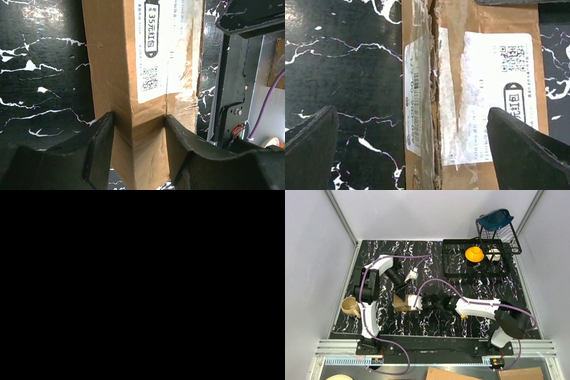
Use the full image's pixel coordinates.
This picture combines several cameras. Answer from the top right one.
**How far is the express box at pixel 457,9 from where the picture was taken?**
about 0.182 m

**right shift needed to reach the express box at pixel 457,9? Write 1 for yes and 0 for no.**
1

